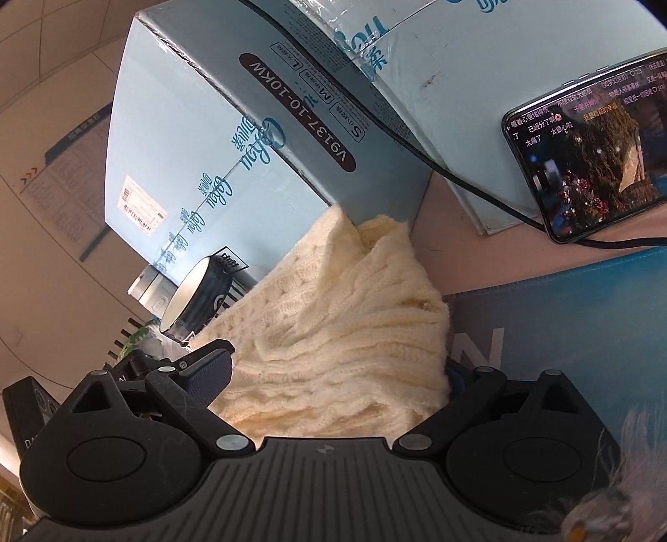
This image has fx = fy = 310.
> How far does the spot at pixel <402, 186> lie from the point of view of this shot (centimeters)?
The spot at pixel <402, 186> sits about 25.3 cm away.
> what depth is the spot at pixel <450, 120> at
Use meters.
0.134 m, roughly.
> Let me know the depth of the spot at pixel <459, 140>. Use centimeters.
14.0 cm or so.
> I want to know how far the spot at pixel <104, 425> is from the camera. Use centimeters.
It's roughly 5.1 cm from the lens.
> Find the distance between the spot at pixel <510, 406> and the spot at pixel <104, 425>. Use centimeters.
It comes to 10.5 cm.
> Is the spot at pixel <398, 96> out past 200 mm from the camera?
no
